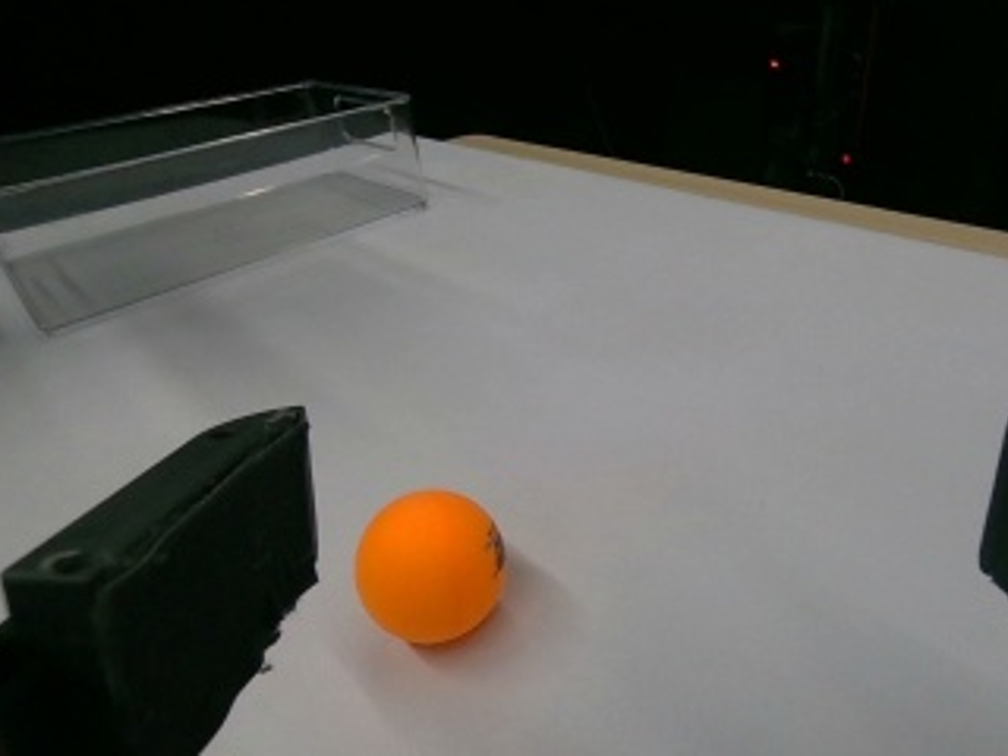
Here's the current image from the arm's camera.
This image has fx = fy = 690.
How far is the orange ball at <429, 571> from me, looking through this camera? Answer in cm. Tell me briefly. 16.8 cm from the camera.
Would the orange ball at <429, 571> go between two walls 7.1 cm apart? yes
